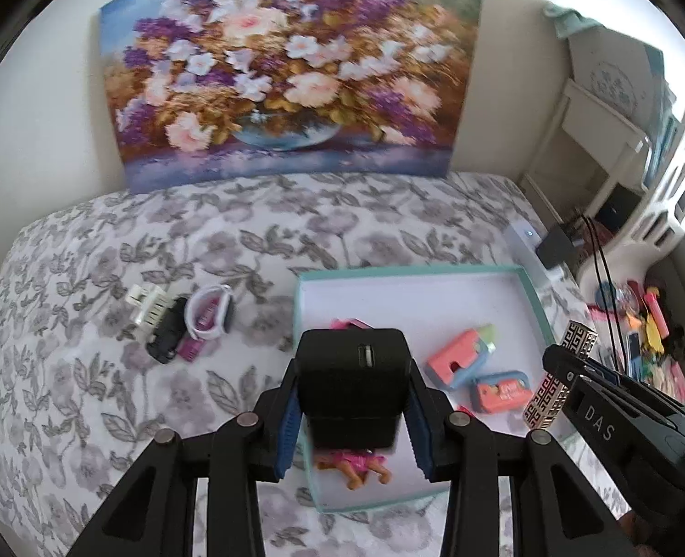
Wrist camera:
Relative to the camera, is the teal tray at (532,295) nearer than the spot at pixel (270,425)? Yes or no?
no
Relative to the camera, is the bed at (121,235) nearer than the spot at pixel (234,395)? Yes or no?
no
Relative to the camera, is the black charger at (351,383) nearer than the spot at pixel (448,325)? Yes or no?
yes
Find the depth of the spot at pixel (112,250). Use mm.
Somewhere near 336 millimetres.
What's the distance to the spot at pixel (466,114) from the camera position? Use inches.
Maybe 17.3 inches.
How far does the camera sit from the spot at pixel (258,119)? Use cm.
Close to 37.0 centimetres.
